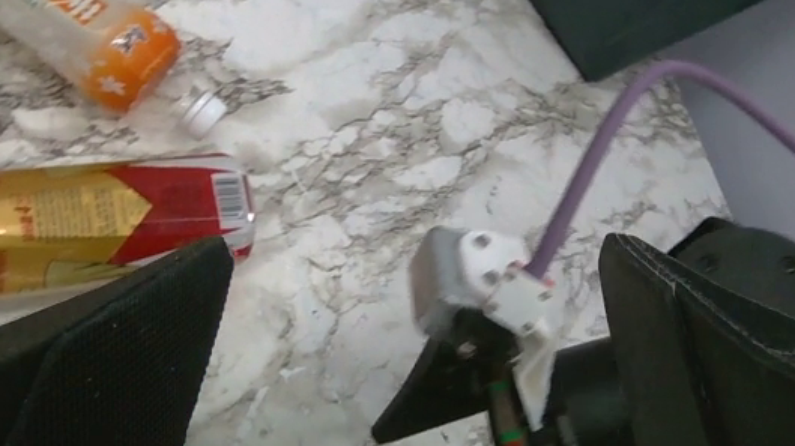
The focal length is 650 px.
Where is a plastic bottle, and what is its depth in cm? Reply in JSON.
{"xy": [51, 227], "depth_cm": 31.7}
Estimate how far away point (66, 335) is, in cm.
8.6
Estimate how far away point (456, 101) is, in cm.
60.5
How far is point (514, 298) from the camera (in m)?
0.24
